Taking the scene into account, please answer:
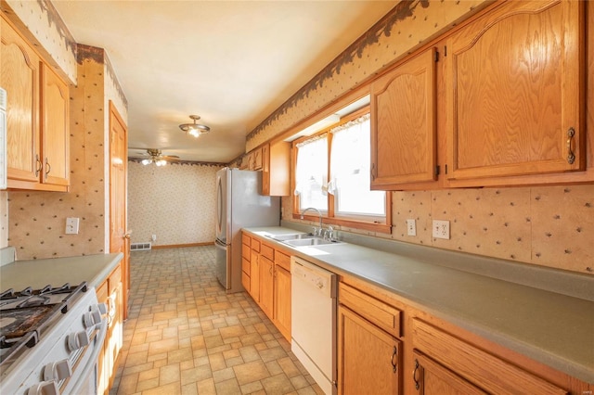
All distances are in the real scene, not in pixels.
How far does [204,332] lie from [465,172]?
254 centimetres

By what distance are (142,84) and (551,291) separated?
3.26 meters

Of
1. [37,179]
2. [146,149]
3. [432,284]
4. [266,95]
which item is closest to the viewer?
[432,284]

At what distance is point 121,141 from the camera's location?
2711 millimetres

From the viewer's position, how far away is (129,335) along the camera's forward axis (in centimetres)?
245

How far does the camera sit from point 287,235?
118 inches

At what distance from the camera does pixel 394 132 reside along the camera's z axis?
1.52 m

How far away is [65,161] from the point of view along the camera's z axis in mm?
1757

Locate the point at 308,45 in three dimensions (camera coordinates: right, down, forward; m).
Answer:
(0.08, -1.09, 1.90)

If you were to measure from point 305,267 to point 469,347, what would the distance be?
1.10m

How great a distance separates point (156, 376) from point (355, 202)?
208 centimetres

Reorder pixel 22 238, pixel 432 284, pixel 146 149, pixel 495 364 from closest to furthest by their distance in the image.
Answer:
pixel 495 364, pixel 432 284, pixel 22 238, pixel 146 149

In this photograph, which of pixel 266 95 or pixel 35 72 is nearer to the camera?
pixel 35 72

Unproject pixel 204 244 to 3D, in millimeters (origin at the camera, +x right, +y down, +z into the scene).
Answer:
(-2517, 1277, 7211)

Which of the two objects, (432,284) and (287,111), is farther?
(287,111)

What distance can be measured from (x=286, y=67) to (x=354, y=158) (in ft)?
3.25

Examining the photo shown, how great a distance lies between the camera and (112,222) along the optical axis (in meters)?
2.24

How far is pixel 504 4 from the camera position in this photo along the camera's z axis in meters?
1.04

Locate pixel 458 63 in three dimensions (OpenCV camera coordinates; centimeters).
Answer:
(73, -61, 120)

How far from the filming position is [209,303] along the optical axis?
127 inches

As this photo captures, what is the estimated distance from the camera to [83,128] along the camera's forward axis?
1908mm

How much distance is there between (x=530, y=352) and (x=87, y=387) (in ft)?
5.13

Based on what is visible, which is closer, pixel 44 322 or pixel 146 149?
pixel 44 322
